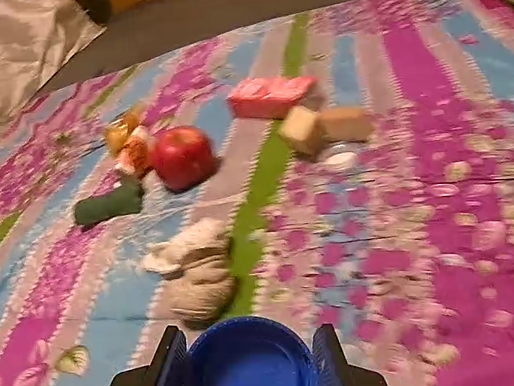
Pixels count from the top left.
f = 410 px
**Question:** Which statement about distance from the camera is false: the apple is nearer or the blue lid is nearer?
**Answer:** the apple is nearer

**Question:** For someone behind the camera facing the same way, is the cloth near 507,296 on their right-hand side?
**Answer:** yes

**Question:** If the apple and the blue lid were lined up directly in front of the lens without changing how far each is from it, which would stay fully visible, the apple or the blue lid?
**Answer:** the blue lid

